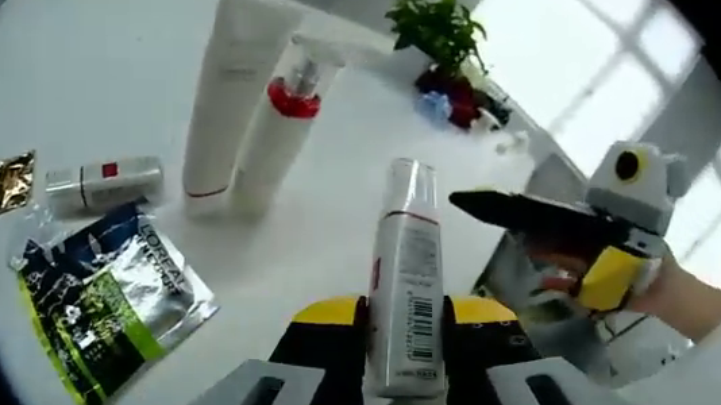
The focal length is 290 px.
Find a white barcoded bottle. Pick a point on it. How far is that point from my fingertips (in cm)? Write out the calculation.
Where the fingertips would meet: at (389, 285), depth ≈ 12.4 cm
White barcoded bottle: at (407, 281), depth ≈ 11.1 cm
Ahead = object depth − fingertip depth = 11.1 − 12.4 = -1.3 cm
Right of the fingertips ≈ 0.7 cm
Down from the fingertips ≈ -0.7 cm
Distance = √(ahead² + right² + down²) = √((-1.3)² + 0.7² + (-0.7)²) = 1.6 cm
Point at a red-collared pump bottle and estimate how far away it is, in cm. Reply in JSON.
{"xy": [282, 123], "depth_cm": 19.3}
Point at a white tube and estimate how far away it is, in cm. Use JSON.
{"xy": [230, 99], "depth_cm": 15.4}
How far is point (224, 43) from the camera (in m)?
0.12
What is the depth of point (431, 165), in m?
0.59
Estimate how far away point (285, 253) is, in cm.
24.7
